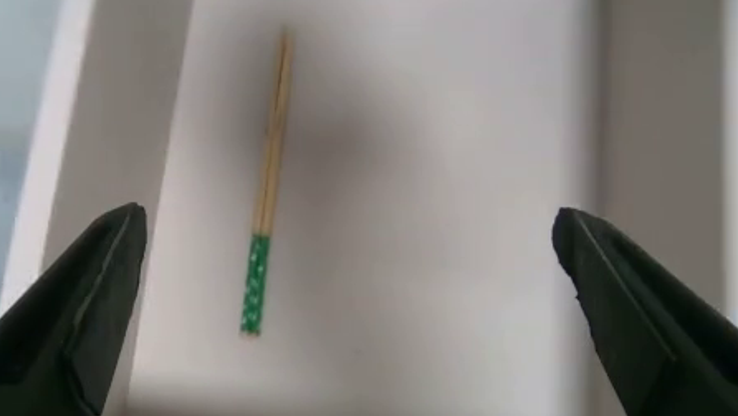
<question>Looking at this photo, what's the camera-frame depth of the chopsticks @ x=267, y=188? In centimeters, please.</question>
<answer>~39.4cm</answer>
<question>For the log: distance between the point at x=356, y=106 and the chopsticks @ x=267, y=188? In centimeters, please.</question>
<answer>~8.8cm</answer>
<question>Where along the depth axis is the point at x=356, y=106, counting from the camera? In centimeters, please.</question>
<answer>~40.2cm</answer>
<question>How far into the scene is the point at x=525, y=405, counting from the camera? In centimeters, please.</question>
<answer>~38.0cm</answer>
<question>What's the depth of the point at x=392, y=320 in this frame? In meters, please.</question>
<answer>~0.385m</answer>
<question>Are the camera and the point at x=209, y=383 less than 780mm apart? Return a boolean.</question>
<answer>True</answer>
